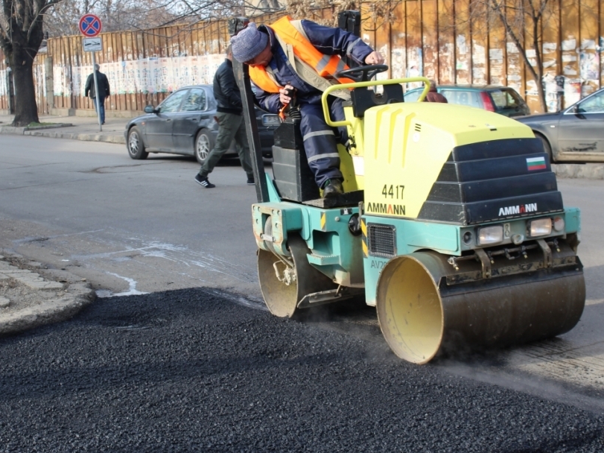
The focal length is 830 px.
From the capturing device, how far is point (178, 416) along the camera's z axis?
13.1 feet

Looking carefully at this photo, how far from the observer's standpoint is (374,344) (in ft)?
16.9

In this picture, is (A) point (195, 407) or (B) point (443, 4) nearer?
(A) point (195, 407)

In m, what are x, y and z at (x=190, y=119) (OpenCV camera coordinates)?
(-2.03, -1.94, 15.11)

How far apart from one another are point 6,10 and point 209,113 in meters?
14.5

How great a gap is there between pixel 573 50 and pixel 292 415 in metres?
17.6

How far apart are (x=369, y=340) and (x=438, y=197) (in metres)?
1.24

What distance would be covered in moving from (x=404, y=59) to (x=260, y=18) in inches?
188

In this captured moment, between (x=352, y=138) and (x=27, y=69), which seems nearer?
(x=352, y=138)

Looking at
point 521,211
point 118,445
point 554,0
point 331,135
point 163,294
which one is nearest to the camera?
point 118,445

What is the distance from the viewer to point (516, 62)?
2051 centimetres

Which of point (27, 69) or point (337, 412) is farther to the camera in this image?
point (27, 69)

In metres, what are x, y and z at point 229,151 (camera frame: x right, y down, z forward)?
(-1.27, -1.31, 14.63)

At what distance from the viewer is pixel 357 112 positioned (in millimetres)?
5019

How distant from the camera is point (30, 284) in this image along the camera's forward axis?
6.48m

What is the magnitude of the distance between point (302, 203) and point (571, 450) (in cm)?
251

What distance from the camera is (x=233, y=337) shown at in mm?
5246

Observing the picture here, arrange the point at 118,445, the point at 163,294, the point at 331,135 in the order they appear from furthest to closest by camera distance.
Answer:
1. the point at 163,294
2. the point at 331,135
3. the point at 118,445

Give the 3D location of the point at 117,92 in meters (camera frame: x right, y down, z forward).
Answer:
(-6.94, -5.05, 31.29)

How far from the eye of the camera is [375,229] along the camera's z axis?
16.0 ft

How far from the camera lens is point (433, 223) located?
447 cm

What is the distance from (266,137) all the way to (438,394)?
10.1m

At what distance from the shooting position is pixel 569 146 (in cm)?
1432
